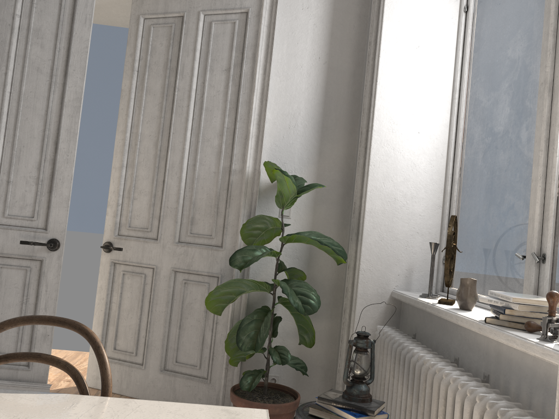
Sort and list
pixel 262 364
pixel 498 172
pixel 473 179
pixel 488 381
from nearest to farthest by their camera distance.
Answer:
pixel 488 381
pixel 498 172
pixel 473 179
pixel 262 364

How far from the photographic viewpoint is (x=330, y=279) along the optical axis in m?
3.14

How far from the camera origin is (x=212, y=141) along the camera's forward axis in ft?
10.7

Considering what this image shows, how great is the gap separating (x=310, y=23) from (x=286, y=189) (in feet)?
4.09

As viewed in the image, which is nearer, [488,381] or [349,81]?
[488,381]

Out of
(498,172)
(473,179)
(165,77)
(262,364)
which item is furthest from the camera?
(165,77)

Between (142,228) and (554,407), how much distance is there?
2676 mm

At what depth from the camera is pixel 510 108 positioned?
2.29 meters

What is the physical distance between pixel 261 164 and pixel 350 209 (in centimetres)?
65

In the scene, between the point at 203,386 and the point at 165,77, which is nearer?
the point at 203,386

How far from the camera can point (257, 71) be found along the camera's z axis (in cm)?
315

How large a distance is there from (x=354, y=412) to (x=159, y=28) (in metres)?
2.90

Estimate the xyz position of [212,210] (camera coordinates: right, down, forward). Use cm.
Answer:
(-45, -2, 321)

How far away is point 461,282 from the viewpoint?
211 centimetres

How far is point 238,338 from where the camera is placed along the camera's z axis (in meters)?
2.54

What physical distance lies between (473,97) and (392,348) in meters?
1.45

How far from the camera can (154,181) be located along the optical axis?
336 centimetres

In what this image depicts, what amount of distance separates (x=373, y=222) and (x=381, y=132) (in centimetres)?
53

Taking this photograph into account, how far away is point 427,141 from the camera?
2.85m

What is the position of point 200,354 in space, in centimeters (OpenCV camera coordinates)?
(-52, 91, 314)

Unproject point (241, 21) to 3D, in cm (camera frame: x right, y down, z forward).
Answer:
(-26, -130, 326)

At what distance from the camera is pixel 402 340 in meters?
2.32

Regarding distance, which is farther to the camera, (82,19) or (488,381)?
(82,19)
